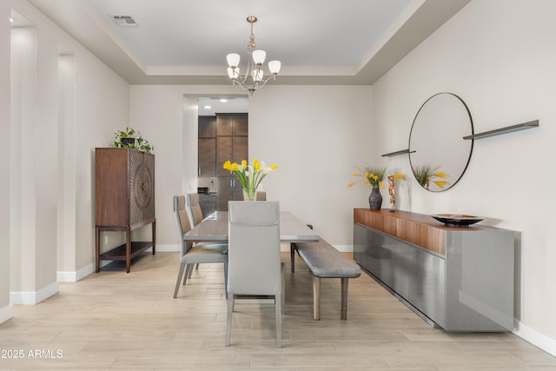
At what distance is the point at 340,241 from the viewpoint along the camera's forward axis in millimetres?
5293

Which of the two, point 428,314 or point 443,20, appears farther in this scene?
point 443,20

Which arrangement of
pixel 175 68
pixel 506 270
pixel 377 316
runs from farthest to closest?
1. pixel 175 68
2. pixel 377 316
3. pixel 506 270

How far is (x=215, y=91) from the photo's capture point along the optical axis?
17.1 feet

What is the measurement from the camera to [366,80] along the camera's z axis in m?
5.04

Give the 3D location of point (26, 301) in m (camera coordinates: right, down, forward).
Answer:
(-2.23, 1.03, 2.95)

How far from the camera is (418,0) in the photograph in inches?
114

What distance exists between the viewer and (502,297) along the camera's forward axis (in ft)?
7.57

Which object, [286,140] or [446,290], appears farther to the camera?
[286,140]

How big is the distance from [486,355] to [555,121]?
59.9 inches

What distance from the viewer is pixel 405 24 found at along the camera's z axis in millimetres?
3232

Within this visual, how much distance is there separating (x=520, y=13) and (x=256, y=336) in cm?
290

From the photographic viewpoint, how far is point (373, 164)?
17.1 ft

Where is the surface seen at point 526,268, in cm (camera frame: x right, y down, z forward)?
(169, 56, 225)

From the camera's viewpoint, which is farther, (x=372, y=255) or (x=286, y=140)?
(x=286, y=140)

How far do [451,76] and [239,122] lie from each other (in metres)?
5.27

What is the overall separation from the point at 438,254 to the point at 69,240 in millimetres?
3709

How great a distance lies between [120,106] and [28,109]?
1961 millimetres

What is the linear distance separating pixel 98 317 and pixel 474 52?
148 inches

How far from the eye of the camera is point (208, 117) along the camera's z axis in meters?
7.76

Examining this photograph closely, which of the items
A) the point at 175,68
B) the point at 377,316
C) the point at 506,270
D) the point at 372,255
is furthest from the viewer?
the point at 175,68

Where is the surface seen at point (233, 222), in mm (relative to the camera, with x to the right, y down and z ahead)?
(-295, 246, 2191)

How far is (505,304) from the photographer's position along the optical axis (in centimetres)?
231
